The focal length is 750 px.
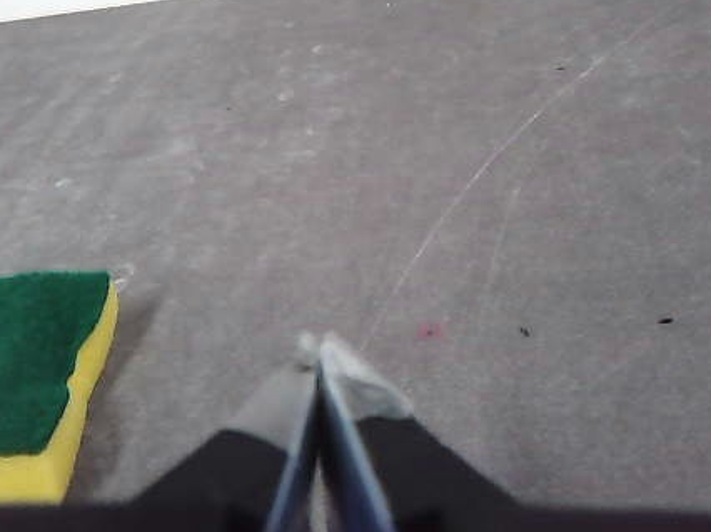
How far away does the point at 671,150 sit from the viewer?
39.3cm

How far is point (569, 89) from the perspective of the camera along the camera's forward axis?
46.5 cm

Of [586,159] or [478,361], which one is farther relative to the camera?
[586,159]

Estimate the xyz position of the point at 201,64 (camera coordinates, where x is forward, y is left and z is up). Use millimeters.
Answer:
(591, 124, 162)

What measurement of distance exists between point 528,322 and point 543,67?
0.808 feet

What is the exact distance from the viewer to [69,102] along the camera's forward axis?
0.563m

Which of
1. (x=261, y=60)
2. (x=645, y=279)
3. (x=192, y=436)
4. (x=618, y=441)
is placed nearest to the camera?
(x=618, y=441)

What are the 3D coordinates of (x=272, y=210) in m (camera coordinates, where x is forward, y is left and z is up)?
(0.401, 0.044, 0.030)

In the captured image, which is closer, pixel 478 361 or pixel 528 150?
pixel 478 361

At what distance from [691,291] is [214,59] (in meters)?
0.416

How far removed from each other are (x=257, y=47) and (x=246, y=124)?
0.456ft

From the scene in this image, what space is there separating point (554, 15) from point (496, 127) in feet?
0.575

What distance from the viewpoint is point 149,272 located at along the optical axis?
371 mm

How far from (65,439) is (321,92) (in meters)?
0.315

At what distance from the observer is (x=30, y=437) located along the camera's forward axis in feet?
0.840

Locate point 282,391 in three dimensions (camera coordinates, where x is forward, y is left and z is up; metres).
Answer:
(0.109, 0.010, -0.018)

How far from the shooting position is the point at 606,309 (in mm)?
309

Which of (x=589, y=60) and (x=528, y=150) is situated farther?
(x=589, y=60)

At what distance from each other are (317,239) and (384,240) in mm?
34

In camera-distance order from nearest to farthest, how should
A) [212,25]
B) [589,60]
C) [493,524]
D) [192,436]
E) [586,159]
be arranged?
1. [493,524]
2. [192,436]
3. [586,159]
4. [589,60]
5. [212,25]

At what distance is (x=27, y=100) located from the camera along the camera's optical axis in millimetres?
578

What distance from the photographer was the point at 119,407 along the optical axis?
301mm

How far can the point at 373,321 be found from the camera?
0.323m
